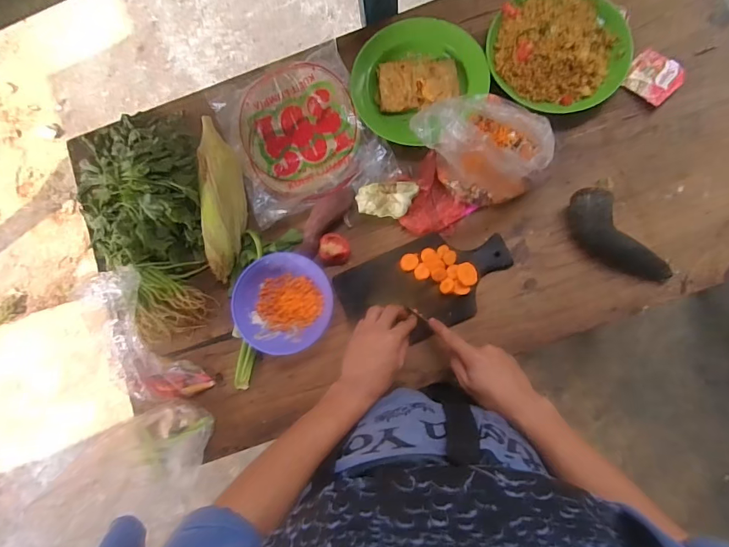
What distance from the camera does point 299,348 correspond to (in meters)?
0.641

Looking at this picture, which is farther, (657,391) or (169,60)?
(169,60)

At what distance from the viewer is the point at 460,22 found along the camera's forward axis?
0.741 meters

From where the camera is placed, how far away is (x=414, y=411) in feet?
1.596

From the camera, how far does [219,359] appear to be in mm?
666

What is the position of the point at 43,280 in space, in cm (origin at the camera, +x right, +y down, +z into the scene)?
(-132.6, 3.1, 172.3)

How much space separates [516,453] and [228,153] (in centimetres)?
58.6

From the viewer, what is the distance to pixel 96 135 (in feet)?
2.470

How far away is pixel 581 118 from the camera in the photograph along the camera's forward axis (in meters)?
0.701

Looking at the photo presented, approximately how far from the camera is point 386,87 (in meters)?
0.703

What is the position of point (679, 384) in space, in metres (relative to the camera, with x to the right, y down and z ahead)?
(1.131, 0.401, 1.503)

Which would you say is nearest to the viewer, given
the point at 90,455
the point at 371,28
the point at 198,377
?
the point at 90,455

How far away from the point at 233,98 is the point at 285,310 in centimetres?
37.9

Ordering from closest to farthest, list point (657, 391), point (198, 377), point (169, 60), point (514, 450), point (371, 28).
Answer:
point (514, 450), point (198, 377), point (371, 28), point (657, 391), point (169, 60)

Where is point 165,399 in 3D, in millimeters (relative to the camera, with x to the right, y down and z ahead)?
(-307, 193, 642)

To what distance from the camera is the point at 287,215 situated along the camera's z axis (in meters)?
0.670

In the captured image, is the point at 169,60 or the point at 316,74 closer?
the point at 316,74

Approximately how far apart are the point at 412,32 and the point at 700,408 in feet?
5.297

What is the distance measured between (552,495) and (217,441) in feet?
1.685

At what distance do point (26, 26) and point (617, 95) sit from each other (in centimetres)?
251.5

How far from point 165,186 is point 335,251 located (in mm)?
272

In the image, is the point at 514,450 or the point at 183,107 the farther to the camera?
the point at 183,107

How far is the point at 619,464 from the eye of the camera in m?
1.481
